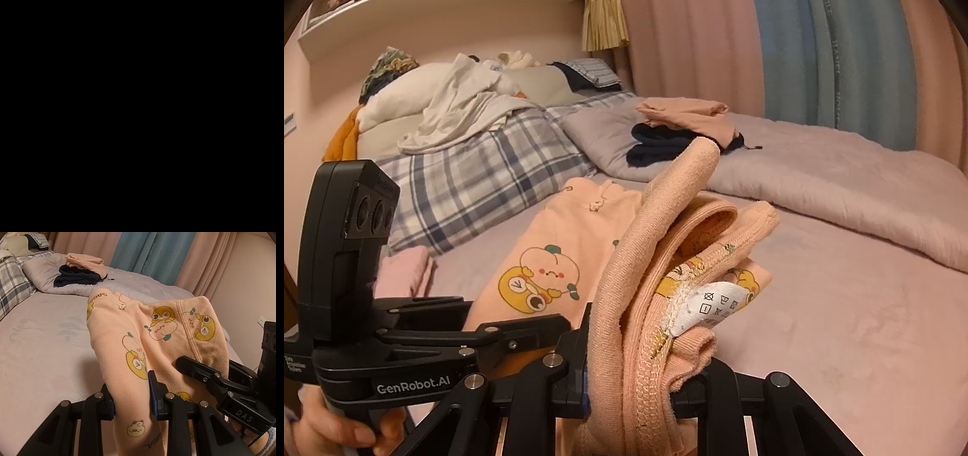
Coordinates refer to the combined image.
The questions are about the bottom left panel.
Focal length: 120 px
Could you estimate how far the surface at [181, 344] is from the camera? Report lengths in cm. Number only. 10.1
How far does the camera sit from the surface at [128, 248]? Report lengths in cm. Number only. 65.8
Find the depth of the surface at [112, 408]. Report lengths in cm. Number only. 6.1
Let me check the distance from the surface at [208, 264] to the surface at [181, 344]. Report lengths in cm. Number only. 117.3
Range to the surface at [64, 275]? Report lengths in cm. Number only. 32.4
